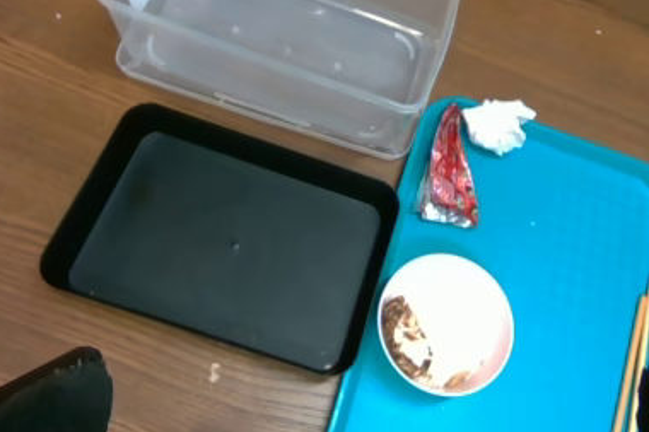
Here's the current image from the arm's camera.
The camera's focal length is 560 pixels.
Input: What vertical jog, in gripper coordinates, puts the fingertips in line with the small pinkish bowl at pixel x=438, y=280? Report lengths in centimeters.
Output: down 23.4 cm
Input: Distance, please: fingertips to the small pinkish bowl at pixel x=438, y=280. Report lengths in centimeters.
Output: 42.4 cm
